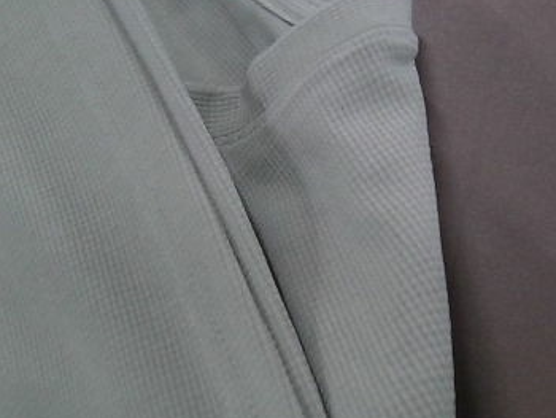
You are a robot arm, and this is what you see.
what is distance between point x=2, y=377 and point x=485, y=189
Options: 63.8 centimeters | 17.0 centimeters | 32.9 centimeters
17.0 centimeters

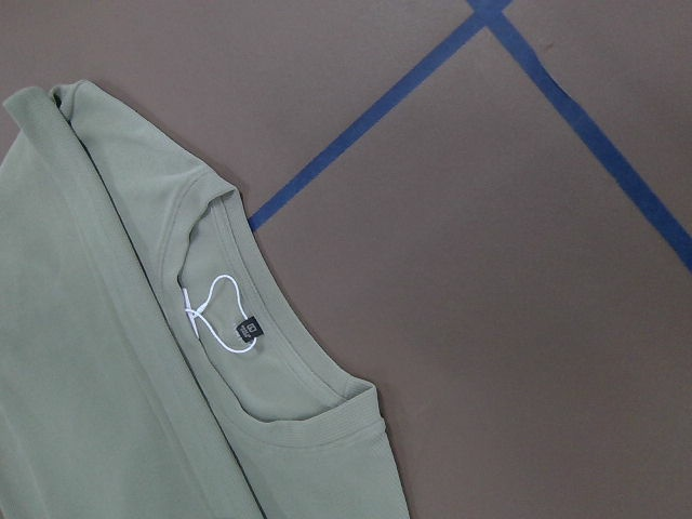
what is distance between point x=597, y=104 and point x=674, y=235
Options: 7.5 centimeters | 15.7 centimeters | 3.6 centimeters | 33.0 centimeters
7.5 centimeters

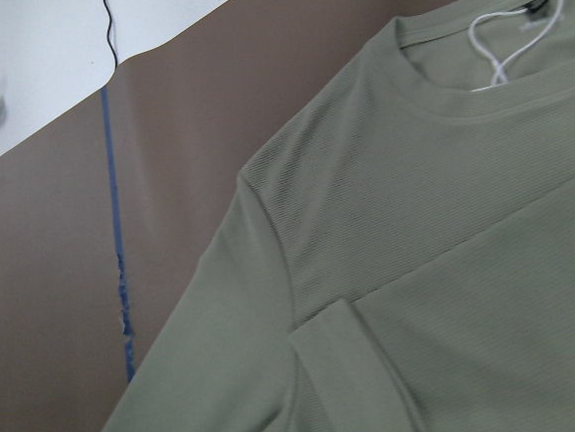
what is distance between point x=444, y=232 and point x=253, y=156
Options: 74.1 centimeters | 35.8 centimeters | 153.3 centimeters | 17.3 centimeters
17.3 centimeters

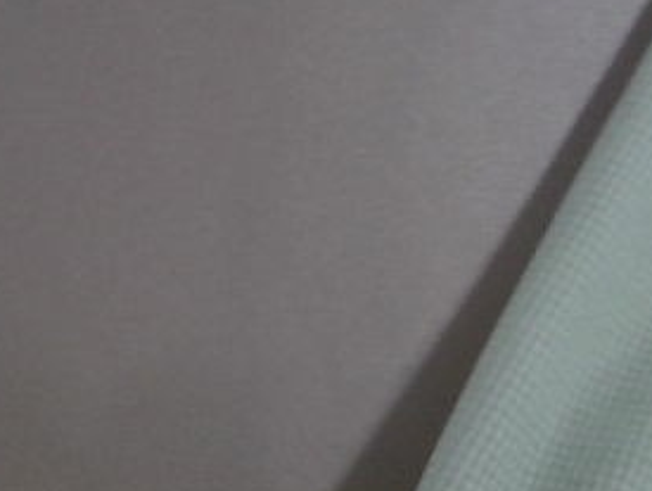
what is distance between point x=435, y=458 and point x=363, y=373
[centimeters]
1.8 centimeters.

